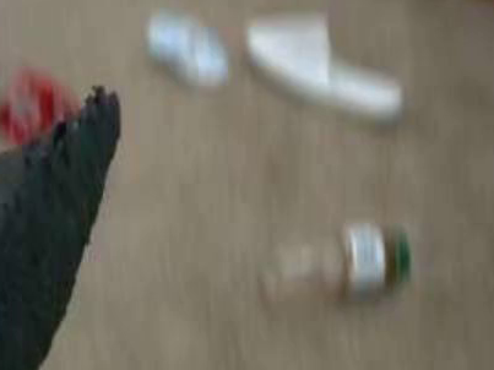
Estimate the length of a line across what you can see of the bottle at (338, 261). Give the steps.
Physical size: about 15.2 cm
Opposite edges: (276, 262), (409, 260)
Apparent size = sqrt((409 - 276)^2 + (262 - 260)^2) = 133 px
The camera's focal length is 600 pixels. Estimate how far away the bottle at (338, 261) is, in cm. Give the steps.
Depth = focal length * physical size / apparent size = 600 * 15.2 / 133 = 68.6 cm
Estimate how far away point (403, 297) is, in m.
0.698
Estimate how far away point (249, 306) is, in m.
0.624
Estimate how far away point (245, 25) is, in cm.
106.9
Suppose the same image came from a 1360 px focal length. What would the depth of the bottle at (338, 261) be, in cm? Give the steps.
Depth = focal length * physical size / apparent size = 1360 * 15.2 / 133 = 155.4 cm
